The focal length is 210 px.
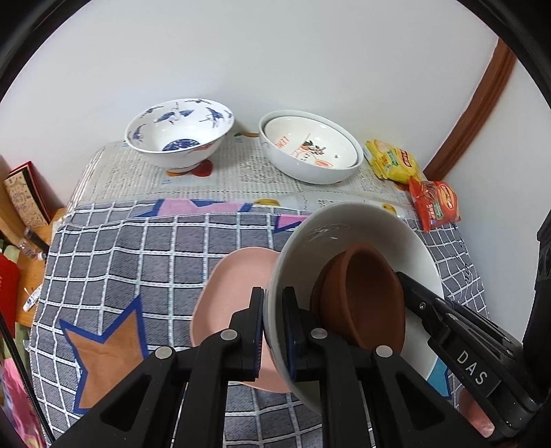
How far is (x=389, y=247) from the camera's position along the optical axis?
0.134 m

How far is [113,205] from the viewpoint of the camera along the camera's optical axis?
26.1 cm

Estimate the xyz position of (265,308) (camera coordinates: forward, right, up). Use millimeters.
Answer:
(88, -3, -29)

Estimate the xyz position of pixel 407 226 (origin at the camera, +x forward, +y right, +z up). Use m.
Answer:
(0.119, 0.089, 0.009)

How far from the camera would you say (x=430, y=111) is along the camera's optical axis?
0.390 metres

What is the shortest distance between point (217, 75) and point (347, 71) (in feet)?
0.870

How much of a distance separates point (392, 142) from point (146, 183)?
2.007 feet

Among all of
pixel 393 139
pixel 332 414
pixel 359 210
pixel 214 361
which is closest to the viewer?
pixel 332 414

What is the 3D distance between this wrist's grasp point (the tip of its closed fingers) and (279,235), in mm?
166

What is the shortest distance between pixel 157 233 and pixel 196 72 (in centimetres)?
30.6

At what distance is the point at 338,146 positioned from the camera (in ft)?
1.290

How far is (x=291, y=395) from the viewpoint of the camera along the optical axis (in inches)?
7.53

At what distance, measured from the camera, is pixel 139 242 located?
23.7 centimetres

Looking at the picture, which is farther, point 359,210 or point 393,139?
point 393,139

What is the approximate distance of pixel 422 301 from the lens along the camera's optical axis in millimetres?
105

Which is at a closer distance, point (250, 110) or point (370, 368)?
point (370, 368)

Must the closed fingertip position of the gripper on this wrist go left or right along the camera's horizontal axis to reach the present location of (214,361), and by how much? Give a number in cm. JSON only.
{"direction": "left", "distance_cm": 1.9}

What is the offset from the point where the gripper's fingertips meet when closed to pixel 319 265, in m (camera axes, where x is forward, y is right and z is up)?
(-0.003, 0.029, 0.019)

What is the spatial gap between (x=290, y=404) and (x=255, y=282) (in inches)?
5.95

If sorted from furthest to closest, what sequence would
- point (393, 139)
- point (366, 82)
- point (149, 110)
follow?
point (393, 139) → point (366, 82) → point (149, 110)

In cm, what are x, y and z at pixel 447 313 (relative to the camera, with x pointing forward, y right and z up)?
(8.4, 10.1, -4.2)

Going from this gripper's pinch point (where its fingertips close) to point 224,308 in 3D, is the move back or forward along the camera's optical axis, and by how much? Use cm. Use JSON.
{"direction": "forward", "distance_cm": 8.7}

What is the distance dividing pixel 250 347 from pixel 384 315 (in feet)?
0.292

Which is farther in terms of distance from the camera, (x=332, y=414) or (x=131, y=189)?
(x=131, y=189)

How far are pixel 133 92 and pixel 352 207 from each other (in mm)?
448

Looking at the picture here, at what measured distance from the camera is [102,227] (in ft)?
0.774

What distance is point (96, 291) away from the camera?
183 millimetres
